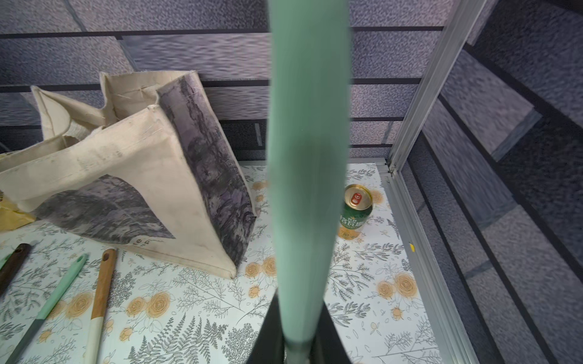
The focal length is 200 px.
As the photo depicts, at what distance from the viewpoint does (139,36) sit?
0.397 m

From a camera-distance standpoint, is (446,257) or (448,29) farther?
(446,257)

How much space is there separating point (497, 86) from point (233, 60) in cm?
47.5

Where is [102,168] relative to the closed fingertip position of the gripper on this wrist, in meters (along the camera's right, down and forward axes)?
(-0.210, -0.066, 0.126)

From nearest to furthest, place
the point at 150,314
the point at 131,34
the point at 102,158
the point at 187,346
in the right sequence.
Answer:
1. the point at 102,158
2. the point at 187,346
3. the point at 150,314
4. the point at 131,34

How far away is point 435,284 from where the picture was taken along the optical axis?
420 millimetres

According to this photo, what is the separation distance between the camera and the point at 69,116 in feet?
0.867

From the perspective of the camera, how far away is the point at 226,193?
0.397m

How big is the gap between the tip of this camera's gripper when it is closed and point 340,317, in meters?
0.330

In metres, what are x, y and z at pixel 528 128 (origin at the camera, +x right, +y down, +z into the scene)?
(0.319, -0.070, 0.277)

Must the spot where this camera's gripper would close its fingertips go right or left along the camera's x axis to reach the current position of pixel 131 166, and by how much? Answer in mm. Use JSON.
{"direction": "left", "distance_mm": 196}

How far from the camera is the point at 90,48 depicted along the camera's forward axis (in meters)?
0.408

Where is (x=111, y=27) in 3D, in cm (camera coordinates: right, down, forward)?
(-34.5, -27.5, 38.4)

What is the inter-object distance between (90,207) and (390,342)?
0.489 m

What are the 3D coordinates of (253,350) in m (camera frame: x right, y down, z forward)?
(-0.013, 0.048, 0.062)

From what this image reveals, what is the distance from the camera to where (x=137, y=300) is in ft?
1.260

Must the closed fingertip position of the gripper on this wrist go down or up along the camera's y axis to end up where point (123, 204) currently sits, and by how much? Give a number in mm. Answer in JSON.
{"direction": "up", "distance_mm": 22}

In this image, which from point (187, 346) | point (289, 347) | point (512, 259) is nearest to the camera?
point (289, 347)

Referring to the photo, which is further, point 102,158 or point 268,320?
point 102,158

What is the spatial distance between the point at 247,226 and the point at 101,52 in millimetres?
445

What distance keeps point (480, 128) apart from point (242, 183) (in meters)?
0.446

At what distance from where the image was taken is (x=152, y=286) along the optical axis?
15.68 inches

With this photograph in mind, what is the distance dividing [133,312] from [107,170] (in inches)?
11.26

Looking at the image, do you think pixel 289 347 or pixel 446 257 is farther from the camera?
pixel 446 257

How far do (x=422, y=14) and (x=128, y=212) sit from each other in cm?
60.1

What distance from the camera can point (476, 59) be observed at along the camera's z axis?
14.05 inches

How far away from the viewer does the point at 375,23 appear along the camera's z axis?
1.286 ft
